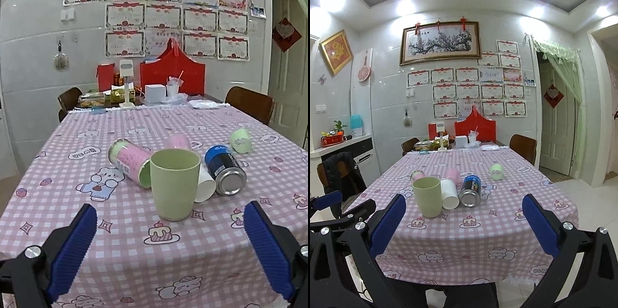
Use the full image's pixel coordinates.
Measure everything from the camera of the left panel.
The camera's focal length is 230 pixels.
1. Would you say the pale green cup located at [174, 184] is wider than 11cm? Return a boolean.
false
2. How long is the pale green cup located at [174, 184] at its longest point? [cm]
Best guess, 12.4cm.
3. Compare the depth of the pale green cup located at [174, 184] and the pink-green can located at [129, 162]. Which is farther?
The pink-green can, it's more distant.
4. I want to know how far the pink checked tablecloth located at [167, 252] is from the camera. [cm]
It's roughly 30.4cm from the lens.
